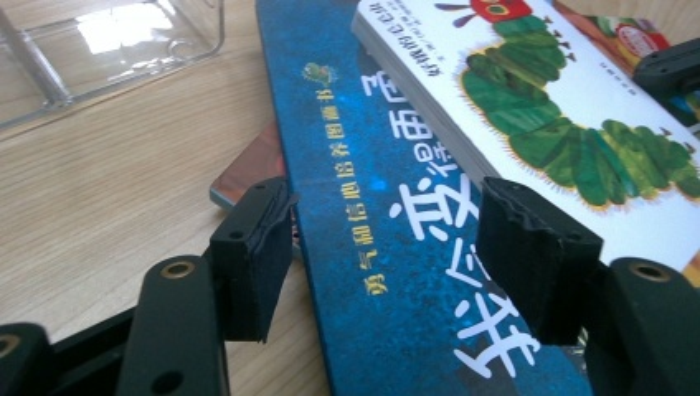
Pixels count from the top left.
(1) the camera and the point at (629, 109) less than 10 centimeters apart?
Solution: No
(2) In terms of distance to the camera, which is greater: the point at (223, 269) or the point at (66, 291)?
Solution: The point at (66, 291)
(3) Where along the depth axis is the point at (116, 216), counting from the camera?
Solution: About 14.2 centimeters
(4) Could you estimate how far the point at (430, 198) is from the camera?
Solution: About 14.8 centimeters
